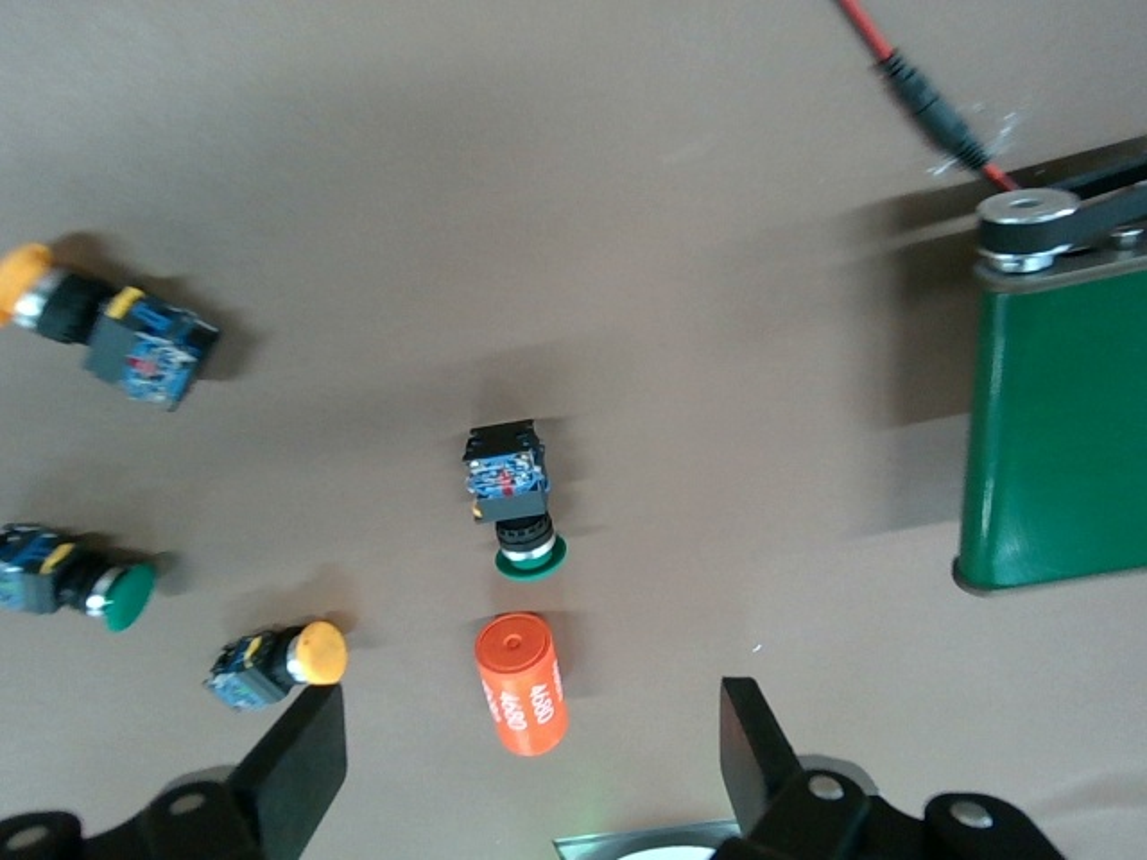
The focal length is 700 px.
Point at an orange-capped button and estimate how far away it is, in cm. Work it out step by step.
Location: (278, 662)
Edge pixels: (209, 687), (345, 640)
Size in the image = sqrt((345 - 209)^2 + (687 - 640)^2) = 144 px
Physical size ≈ 8.5 cm
Distance = focal length * physical size / size in the image = 700 * 8.5 / 144 = 41.3 cm
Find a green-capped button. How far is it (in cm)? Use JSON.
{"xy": [515, 493], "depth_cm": 33.5}
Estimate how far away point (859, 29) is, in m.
0.251
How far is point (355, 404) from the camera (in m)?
0.339
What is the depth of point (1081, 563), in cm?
30.6
